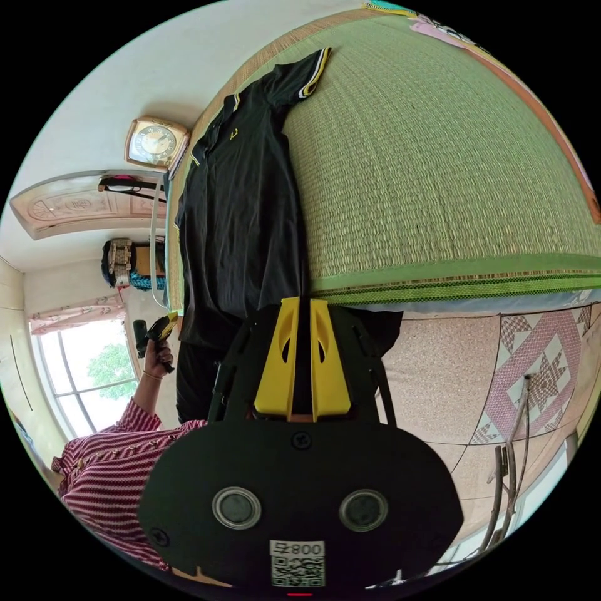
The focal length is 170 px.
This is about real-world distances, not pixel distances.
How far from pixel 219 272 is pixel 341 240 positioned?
29.6 centimetres

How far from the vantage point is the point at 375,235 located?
15.4 cm

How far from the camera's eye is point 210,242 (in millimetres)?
389

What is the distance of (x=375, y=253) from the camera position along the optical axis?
0.155 metres

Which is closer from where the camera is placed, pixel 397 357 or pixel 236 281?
pixel 236 281

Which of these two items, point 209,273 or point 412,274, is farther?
point 209,273

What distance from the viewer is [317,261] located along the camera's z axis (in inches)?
7.74

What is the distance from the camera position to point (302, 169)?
19.8cm

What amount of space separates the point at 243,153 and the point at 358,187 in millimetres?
299

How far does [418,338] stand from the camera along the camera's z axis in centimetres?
62.6

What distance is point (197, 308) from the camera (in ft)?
1.339

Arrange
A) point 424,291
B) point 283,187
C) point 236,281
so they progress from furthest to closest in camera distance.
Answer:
point 236,281
point 283,187
point 424,291

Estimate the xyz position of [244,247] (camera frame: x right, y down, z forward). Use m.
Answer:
(-0.102, -0.101, 0.285)

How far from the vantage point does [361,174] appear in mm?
153

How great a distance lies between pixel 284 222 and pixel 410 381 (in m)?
0.804

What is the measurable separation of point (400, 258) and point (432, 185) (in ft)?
0.263

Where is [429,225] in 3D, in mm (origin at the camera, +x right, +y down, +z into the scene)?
(112, -71, 121)

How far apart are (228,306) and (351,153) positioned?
331 millimetres

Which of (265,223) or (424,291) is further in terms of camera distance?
(265,223)

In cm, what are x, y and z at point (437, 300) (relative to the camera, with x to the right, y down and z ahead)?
(11.9, -0.4, 12.8)

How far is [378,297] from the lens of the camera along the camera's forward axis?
160 millimetres

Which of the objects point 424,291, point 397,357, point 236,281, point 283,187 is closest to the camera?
point 424,291

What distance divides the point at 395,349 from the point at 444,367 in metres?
0.234
